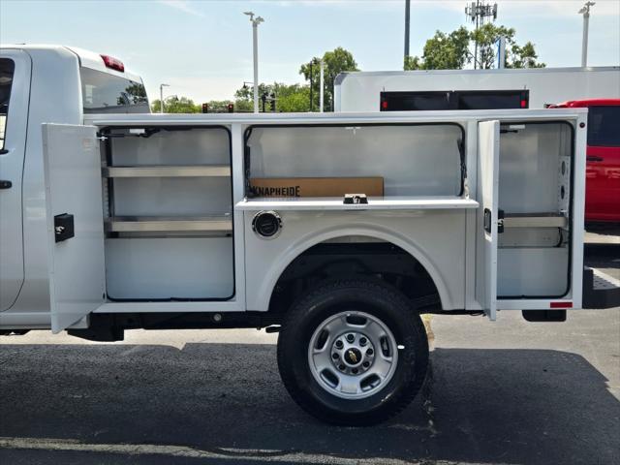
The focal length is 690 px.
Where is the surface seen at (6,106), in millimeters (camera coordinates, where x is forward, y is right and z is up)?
(4215, -1848, 769)

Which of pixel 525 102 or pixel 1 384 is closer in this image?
pixel 1 384

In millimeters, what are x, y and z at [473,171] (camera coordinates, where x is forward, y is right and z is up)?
(4262, 1005, 373)

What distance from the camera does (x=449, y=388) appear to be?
497 cm

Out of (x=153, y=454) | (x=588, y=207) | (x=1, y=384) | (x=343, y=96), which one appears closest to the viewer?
(x=153, y=454)

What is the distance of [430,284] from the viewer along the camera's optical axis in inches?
182

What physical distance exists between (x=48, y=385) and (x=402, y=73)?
9.56m

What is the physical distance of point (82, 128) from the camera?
403 cm

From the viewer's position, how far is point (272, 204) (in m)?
4.04

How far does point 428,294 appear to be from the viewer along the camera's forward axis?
181 inches

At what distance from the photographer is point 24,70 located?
4.18 meters

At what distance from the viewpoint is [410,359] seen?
4.16m

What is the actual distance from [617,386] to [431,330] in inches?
73.0

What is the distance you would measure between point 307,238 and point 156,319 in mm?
1150

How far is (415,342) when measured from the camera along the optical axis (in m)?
4.15

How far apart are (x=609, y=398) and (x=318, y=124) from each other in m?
2.75

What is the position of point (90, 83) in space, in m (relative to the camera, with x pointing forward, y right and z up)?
(4.49, -1.42, 0.96)

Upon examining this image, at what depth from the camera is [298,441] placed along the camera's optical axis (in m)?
4.13

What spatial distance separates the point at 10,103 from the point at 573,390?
422 cm

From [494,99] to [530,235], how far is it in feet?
23.5

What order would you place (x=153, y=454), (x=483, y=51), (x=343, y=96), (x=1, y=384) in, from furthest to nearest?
1. (x=483, y=51)
2. (x=343, y=96)
3. (x=1, y=384)
4. (x=153, y=454)

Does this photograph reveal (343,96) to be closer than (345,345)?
No

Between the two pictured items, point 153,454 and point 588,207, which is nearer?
point 153,454
